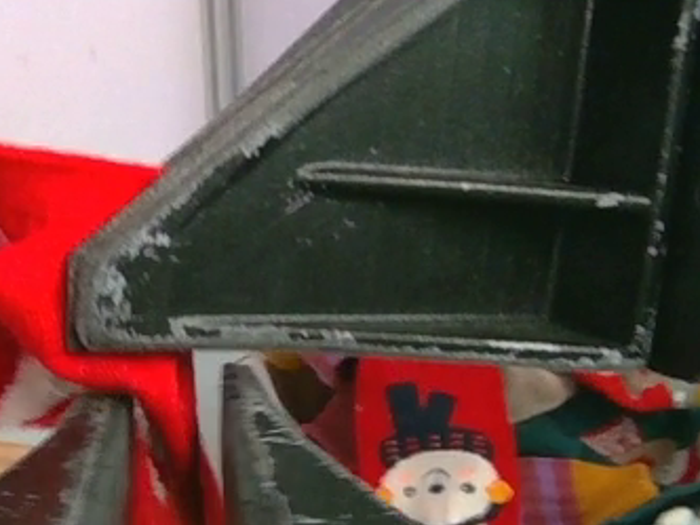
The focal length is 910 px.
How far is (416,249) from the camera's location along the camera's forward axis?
0.442ft

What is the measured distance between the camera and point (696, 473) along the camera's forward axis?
1.696 ft

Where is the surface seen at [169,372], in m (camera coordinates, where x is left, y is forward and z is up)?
(0.025, 0.121, -0.015)

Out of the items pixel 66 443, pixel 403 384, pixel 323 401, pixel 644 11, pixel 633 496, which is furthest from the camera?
pixel 323 401

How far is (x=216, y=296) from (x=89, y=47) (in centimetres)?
72.9

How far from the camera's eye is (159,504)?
0.123m

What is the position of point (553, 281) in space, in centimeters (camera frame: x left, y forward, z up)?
(-3.0, 14.5, -0.3)

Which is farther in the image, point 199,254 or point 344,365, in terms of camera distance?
point 344,365

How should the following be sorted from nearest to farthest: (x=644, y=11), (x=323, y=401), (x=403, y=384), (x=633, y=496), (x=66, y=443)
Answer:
(x=66, y=443)
(x=644, y=11)
(x=633, y=496)
(x=403, y=384)
(x=323, y=401)

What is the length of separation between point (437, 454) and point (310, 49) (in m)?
0.379

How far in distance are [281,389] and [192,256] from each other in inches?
18.31

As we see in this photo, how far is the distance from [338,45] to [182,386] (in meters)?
0.052

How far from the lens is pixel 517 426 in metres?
0.532

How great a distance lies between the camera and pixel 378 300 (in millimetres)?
134

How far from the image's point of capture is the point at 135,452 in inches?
4.74

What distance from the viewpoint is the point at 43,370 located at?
11.8cm

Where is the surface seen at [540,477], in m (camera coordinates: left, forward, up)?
(-0.098, 0.505, -0.115)

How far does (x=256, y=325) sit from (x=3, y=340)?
3.5 centimetres

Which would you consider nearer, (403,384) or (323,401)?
(403,384)

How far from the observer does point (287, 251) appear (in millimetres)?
126

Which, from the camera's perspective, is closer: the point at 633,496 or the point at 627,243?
the point at 627,243

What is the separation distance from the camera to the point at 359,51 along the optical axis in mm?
124
